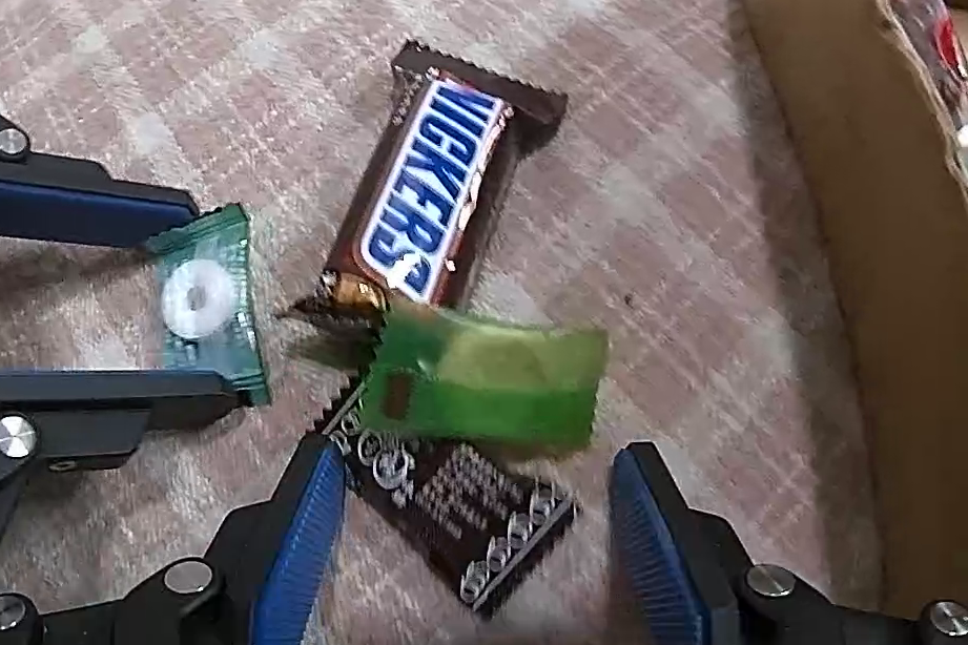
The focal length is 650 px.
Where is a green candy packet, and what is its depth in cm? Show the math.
Pixel: (488, 383)
Endpoints: (369, 366), (596, 398)
Size in pixels = √((596 - 369)² + (398 - 366)²) = 229 px
True size ≈ 4.3 cm
Distance from the camera = focal length · true size / size in pixels = 650 · 4.3 / 229 = 12.2 cm
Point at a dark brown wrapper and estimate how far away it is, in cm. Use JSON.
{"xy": [467, 520], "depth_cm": 11.5}
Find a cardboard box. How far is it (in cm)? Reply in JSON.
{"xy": [845, 173], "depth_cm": 11.9}
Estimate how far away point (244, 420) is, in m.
0.129
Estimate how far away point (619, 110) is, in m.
0.152
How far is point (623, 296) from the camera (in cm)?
13.7
